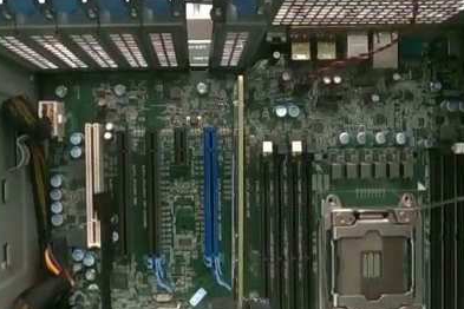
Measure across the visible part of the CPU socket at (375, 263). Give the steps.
True size ≈ 7.7 cm
Endpoints: (318, 265), (422, 262)
Size in pixels = √((422 - 318)² + (265 - 262)²) = 104 px
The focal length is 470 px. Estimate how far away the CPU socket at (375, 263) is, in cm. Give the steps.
Depth = focal length × true size / size in pixels = 470 × 7.7 / 104 = 34.8 cm
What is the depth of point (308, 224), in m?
0.34
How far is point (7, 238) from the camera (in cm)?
27.9
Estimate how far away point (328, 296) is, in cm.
33.5
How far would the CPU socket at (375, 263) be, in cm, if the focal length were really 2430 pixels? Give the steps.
Depth = focal length × true size / size in pixels = 2430 × 7.7 / 104 = 179.9 cm
